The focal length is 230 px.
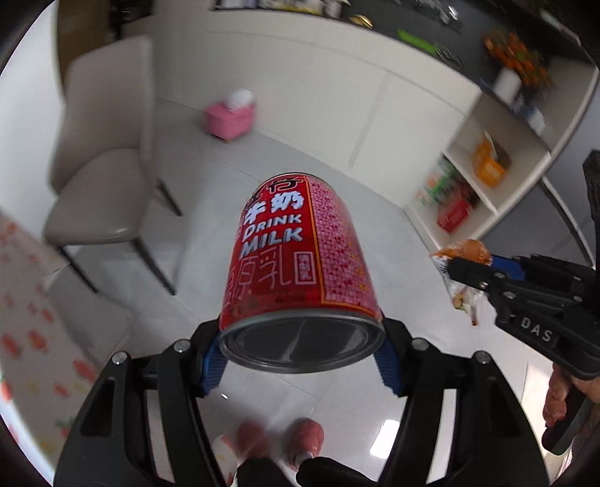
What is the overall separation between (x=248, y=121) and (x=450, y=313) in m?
1.728

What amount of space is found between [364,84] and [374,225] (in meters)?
0.788

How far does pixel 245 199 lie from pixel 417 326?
3.539 feet

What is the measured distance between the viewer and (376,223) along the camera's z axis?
1.257 m

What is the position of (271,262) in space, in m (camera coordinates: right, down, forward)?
(-0.010, 0.007, 0.080)

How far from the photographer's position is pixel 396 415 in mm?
708

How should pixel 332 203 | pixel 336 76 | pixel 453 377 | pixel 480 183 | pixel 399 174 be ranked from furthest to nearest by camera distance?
pixel 399 174
pixel 336 76
pixel 480 183
pixel 332 203
pixel 453 377

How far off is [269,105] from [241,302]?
1571 millimetres

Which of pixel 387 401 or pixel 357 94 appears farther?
pixel 357 94

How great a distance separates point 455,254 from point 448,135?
1.142 metres

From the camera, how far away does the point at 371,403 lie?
73.3 centimetres

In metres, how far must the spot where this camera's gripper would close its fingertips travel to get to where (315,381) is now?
0.799

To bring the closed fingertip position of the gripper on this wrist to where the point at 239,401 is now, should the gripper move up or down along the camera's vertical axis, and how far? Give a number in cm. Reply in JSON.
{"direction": "down", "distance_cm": 53.7}

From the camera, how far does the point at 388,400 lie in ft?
2.441

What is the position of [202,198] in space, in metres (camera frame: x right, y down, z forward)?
(-0.520, -0.237, 1.122)

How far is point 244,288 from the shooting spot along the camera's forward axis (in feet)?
0.254

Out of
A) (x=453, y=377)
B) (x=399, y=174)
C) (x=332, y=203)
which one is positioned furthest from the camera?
(x=399, y=174)

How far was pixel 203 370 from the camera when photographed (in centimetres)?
6.9

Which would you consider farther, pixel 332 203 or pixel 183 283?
pixel 183 283

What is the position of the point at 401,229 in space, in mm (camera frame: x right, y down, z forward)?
(596, -84, 1276)

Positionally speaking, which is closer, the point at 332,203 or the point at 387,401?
the point at 332,203

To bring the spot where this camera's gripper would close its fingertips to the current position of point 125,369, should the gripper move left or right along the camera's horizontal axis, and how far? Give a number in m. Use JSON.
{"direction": "left", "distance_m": 0.063}

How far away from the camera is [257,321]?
2.67 inches

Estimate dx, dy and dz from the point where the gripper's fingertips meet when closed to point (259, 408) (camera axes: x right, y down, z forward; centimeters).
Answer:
(-15.0, 56.6, 53.7)

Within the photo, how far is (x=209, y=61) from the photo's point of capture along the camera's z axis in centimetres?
121.0

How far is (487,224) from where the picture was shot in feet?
2.927

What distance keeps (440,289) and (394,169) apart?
74.0 centimetres
